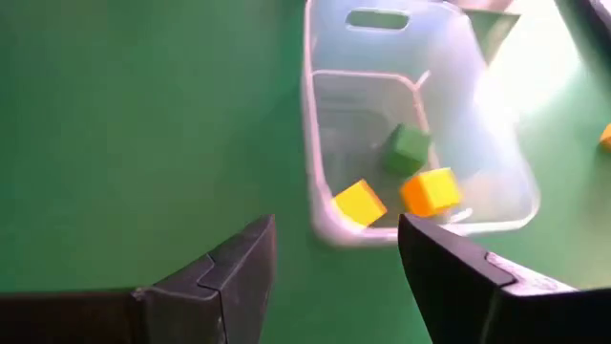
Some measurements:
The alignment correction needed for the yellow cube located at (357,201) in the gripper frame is 0.022 m to the right and 0.042 m down.
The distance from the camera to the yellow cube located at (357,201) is 0.225 m.
